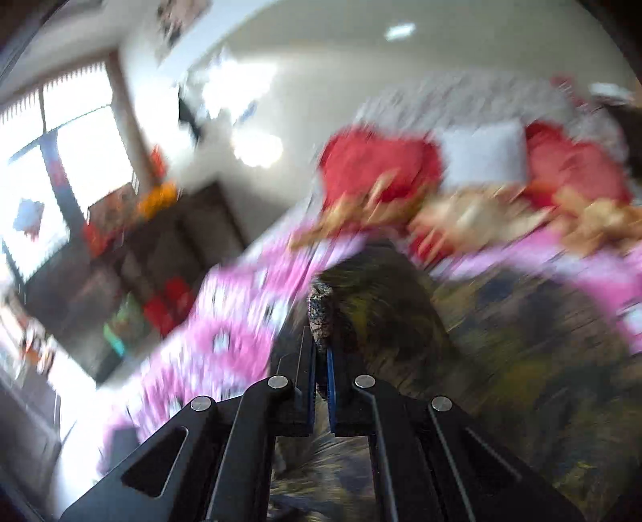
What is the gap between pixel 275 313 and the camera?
340mm

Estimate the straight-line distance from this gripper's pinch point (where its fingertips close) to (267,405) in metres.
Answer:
0.07

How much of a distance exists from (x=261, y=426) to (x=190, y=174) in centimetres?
212.4

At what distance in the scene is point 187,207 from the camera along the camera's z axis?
147.7 centimetres

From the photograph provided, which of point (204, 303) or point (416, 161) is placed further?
point (416, 161)

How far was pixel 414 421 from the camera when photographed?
6.0 cm

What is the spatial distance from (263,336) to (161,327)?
4.723 ft

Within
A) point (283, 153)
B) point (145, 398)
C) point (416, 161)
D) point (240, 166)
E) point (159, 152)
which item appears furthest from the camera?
point (159, 152)

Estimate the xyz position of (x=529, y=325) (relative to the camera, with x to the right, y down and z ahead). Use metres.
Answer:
(0.178, 0.047, 0.151)

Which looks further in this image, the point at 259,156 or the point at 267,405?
the point at 259,156

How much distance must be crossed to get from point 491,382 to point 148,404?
1.457 ft

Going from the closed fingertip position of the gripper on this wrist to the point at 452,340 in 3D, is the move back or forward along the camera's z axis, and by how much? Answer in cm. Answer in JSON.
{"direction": "forward", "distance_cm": 5.7}

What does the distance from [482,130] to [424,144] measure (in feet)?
0.68

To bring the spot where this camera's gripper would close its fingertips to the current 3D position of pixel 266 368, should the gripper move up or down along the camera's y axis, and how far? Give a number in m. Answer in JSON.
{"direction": "down", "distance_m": 0.090}

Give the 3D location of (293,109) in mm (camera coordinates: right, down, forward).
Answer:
(-146, -837, 1094)

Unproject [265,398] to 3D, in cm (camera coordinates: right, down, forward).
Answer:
(-1.7, 4.0, 6.8)

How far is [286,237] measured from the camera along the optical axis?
0.65 metres

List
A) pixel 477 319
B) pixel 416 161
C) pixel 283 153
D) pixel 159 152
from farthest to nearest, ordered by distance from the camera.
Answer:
pixel 159 152
pixel 283 153
pixel 416 161
pixel 477 319

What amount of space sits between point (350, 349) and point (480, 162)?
0.68 metres

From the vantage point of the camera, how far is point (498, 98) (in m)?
0.49

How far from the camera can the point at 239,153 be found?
1425 mm

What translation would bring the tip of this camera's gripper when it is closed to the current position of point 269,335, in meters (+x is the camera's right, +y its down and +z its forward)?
(-0.072, 0.053, 0.197)

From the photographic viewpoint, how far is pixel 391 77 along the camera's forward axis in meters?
0.77

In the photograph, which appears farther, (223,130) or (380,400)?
(223,130)

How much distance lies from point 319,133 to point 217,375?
1175 mm

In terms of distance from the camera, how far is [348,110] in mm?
968

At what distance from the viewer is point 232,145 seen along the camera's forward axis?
141.0cm
